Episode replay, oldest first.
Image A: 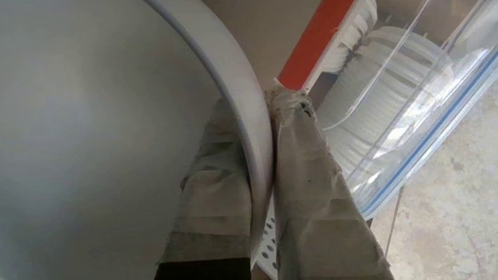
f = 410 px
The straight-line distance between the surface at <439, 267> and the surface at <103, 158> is 64.9 centimeters.
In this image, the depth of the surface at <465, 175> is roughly 61.5 centimeters.
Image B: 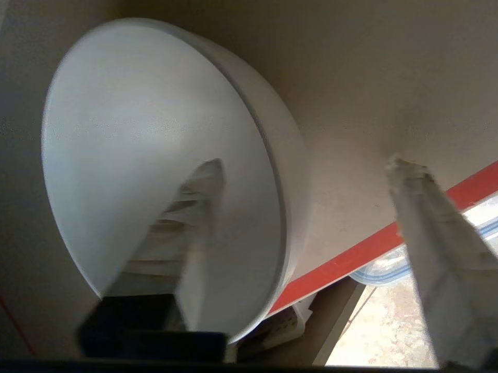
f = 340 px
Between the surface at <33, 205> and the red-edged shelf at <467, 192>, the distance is 32.2 centimeters.
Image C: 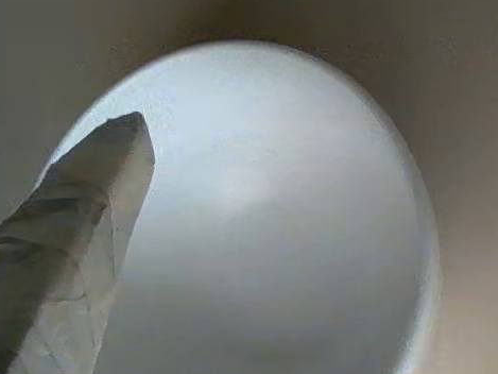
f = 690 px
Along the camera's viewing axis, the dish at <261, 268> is 21.0 centimeters out.
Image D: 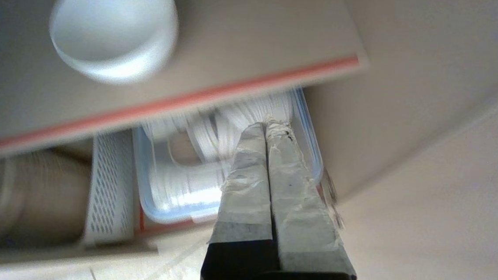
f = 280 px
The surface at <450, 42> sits 17.7 centimeters from the camera.
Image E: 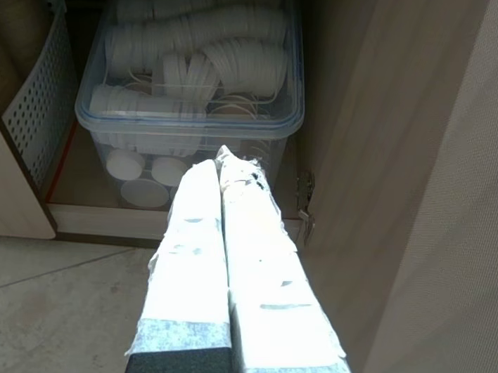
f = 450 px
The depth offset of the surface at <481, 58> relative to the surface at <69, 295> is -47.2 centimeters.
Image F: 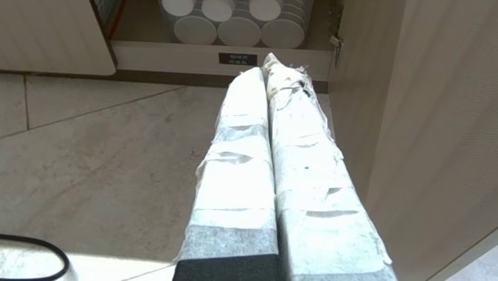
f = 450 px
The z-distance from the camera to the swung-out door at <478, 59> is 30.2 centimeters.
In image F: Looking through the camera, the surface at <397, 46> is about 46.2 centimeters away.
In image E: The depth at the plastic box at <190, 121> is 58.2 centimeters.
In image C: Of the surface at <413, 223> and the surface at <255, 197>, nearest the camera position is the surface at <413, 223>.
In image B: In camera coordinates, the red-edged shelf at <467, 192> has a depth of 11.5 centimeters.
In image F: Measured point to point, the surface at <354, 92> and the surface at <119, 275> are 46.4 centimeters apart.
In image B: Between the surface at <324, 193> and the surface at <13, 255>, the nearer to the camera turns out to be the surface at <324, 193>.
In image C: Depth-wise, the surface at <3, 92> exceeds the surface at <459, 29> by 8.0 centimeters.
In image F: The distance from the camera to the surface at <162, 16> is 87.3 centimeters.
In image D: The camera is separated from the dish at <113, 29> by 31.0 centimeters.
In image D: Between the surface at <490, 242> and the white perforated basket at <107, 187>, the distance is 57.7 centimeters.
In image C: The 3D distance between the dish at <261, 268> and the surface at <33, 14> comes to 17.3 centimeters.
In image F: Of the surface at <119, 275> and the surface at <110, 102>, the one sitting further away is the surface at <110, 102>.
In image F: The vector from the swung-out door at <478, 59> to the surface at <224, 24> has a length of 56.3 centimeters.
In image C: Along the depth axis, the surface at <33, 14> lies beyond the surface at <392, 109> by 7.9 centimeters.
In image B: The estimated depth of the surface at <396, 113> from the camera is 13.2 centimeters.
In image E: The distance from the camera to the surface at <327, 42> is 59.0 centimeters.
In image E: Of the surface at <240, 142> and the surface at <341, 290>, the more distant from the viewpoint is the surface at <240, 142>.
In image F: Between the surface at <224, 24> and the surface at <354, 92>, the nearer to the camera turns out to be the surface at <354, 92>.
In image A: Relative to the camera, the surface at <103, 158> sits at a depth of 17.1 centimeters.
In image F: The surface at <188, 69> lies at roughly 86.3 centimeters from the camera.
